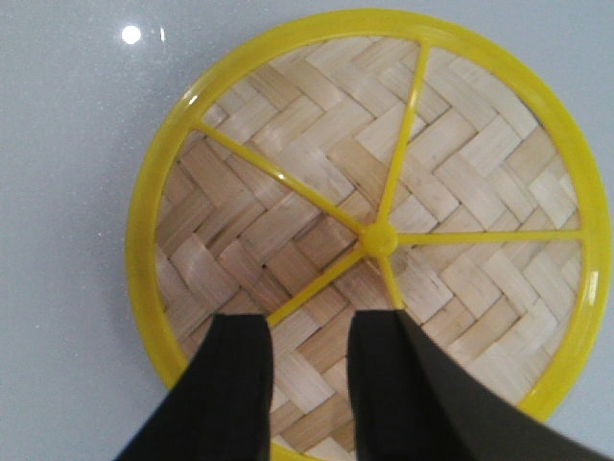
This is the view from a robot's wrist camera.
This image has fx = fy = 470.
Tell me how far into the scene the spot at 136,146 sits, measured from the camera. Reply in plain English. Along the camera's viewing axis, the spot at 136,146 is 23.6 centimetres out.
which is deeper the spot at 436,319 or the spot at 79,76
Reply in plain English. When the spot at 436,319 and the spot at 79,76 are compared by camera distance, the farther is the spot at 79,76.
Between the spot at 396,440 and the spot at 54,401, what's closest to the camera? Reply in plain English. Between the spot at 396,440 and the spot at 54,401, the one that comes first in depth is the spot at 396,440.
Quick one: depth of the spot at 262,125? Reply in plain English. The spot at 262,125 appears at a camera distance of 20.8 centimetres.
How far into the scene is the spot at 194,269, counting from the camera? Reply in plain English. The depth of the spot at 194,269 is 20.5 centimetres.
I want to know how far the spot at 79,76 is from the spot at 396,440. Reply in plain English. From the spot at 79,76 to the spot at 396,440 it is 23.2 centimetres.
